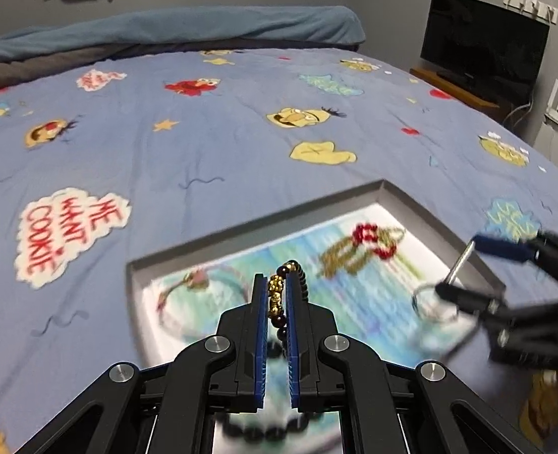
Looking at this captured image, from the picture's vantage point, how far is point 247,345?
0.272 feet

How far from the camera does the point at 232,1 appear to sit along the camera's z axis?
1.779 metres

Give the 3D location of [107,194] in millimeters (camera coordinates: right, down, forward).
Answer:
(-214, -38, 345)

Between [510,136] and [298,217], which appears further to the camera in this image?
[510,136]

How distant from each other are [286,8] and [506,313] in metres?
1.274

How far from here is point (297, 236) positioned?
32.1cm

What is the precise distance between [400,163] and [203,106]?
14.90 inches

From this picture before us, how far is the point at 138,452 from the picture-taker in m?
0.052

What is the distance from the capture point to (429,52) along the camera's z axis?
1.417 meters

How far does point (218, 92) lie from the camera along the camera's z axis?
0.624 meters

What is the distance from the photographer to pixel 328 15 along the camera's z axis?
3.383 ft

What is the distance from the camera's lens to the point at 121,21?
30.45 inches

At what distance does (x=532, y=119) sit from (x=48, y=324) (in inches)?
67.94

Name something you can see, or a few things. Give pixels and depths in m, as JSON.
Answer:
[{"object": "TV", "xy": [483, 38], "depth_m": 1.079}]

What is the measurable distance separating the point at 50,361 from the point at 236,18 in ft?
3.744

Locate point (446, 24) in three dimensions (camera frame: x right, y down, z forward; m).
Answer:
(0.910, -1.072, 1.232)

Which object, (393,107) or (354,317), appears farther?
(393,107)

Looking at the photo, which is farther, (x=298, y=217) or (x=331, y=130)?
(x=331, y=130)
